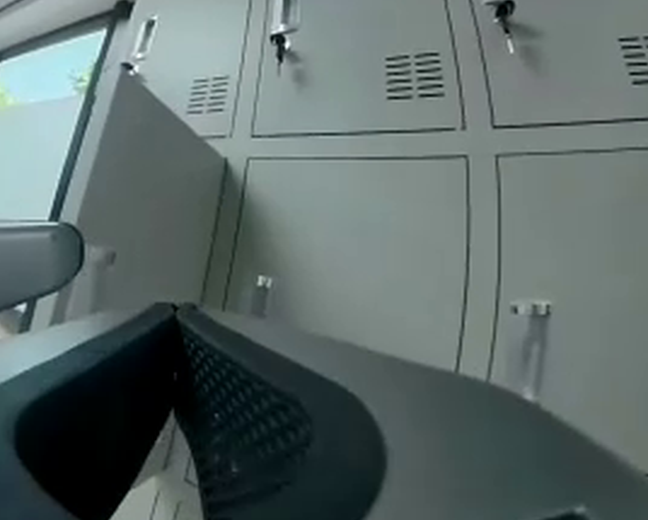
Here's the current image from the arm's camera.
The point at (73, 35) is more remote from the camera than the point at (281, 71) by 1194 mm.
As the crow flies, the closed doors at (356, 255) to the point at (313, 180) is 99 mm.
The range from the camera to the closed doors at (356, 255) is 422 mm.
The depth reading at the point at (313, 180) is 439 mm.
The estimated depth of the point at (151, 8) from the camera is 532 mm.
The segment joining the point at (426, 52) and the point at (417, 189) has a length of 170 mm.
